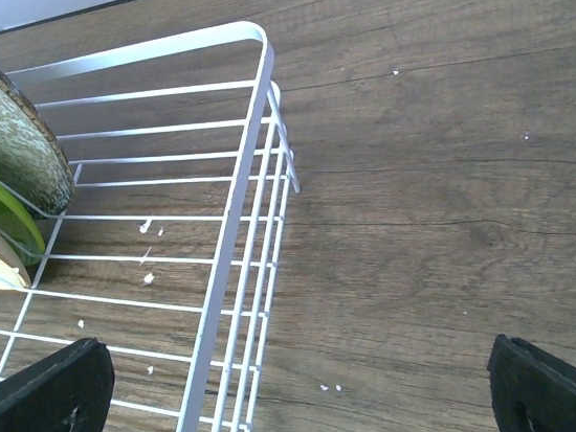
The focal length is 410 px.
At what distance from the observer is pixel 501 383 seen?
8.9 cm

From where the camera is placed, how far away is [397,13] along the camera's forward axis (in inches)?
12.99

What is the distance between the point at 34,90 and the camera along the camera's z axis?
0.47 meters

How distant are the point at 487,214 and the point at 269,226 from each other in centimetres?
12.9

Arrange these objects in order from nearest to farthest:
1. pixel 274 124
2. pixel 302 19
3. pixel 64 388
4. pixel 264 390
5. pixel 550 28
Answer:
pixel 64 388
pixel 274 124
pixel 264 390
pixel 550 28
pixel 302 19

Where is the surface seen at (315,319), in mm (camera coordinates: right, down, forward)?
(17, 63, 249)

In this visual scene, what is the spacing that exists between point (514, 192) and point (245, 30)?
178mm

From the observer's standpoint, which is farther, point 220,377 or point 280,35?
point 280,35

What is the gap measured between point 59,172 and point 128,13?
0.28 metres

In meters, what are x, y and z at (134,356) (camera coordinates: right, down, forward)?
(-0.105, 0.096, 0.281)

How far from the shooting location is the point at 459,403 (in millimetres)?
206

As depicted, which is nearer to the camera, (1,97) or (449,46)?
(1,97)

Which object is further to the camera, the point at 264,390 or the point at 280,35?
the point at 280,35

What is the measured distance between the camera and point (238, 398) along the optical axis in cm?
20.4

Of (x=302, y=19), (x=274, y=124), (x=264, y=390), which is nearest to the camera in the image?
(x=274, y=124)

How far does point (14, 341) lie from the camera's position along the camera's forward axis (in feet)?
1.05

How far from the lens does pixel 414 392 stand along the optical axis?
0.21 metres

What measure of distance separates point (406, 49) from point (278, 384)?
10.15 inches

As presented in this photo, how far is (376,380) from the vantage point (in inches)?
8.82

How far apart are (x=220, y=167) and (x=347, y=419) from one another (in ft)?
0.66

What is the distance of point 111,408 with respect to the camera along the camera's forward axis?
270 mm

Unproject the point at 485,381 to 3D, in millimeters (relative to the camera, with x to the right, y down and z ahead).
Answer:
(101, 85, 206)

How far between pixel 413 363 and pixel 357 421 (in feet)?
0.14
